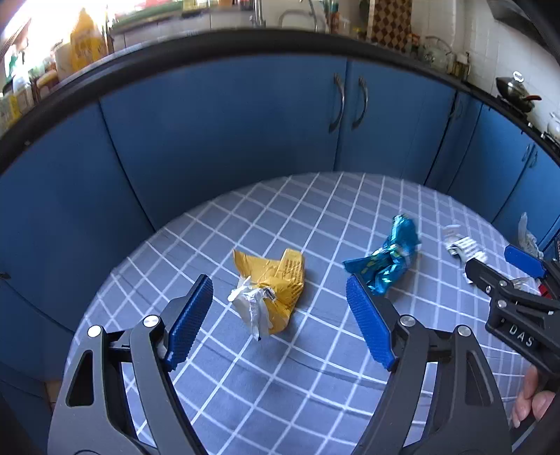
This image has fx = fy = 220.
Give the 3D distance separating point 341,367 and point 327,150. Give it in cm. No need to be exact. 37
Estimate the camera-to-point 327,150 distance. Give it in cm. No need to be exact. 39
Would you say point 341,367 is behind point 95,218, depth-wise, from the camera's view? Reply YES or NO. NO
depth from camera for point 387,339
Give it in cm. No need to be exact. 6
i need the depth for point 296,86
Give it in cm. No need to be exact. 27
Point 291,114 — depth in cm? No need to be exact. 30
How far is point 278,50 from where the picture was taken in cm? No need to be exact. 22
